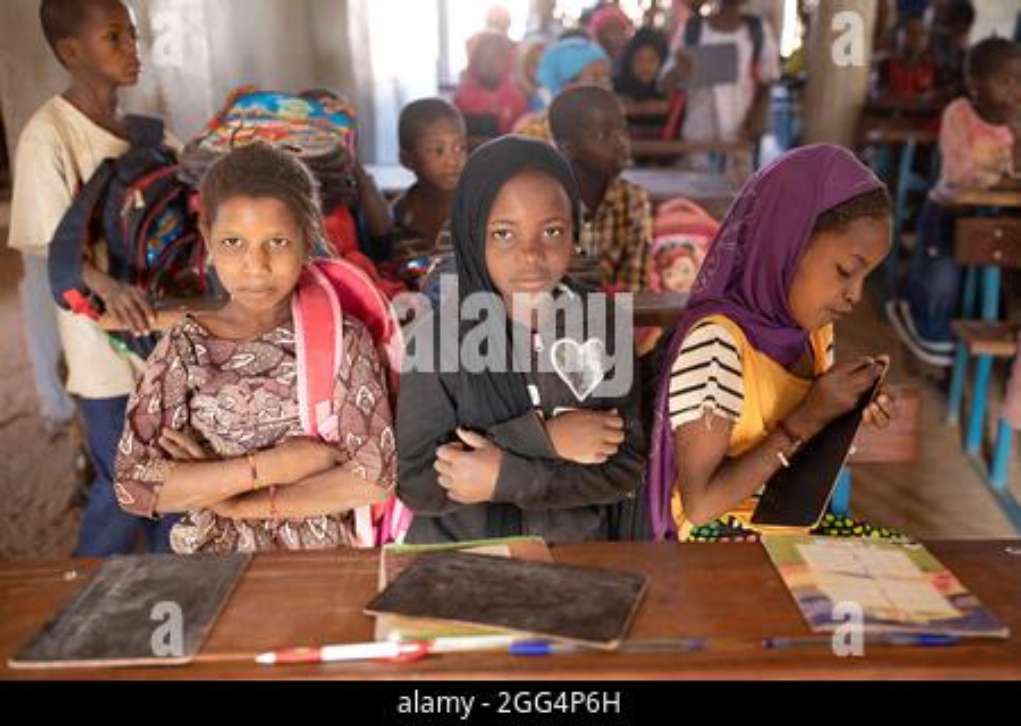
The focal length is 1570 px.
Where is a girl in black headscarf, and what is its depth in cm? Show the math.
Position in the image: (520, 373)
Edges: (516, 137), (520, 532)
Span in pixels = sqrt((520 - 516)^2 + (532 - 137)^2) = 395 px
True span: about 45.7 cm
Depth = focal length * true span / span in pixels = 1570 * 45.7 / 395 = 181.6 cm
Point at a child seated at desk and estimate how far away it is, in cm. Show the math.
Position in the image: (252, 389)
Edges: (248, 547), (262, 144)
Span in pixels = sqrt((262 - 248)^2 + (547 - 144)^2) = 403 px
True span: about 46.8 cm
Depth = focal length * true span / span in pixels = 1570 * 46.8 / 403 = 182.3 cm
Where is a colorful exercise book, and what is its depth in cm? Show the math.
Position in the image: (879, 588)
Edges: (770, 556), (1008, 629)
Span in pixels = sqrt((1008 - 770)^2 + (629 - 556)^2) = 249 px
True span: about 24.4 cm
Depth = focal length * true span / span in pixels = 1570 * 24.4 / 249 = 153.8 cm
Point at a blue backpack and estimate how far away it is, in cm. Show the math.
Position in the image: (132, 225)
Edges: (94, 318), (162, 123)
Span in pixels = sqrt((162 - 94)^2 + (318 - 123)^2) = 207 px
True span: about 31.7 cm
Depth = focal length * true span / span in pixels = 1570 * 31.7 / 207 = 240.4 cm
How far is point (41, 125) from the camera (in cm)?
245.6
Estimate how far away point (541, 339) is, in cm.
184.6
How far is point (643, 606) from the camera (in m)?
1.509
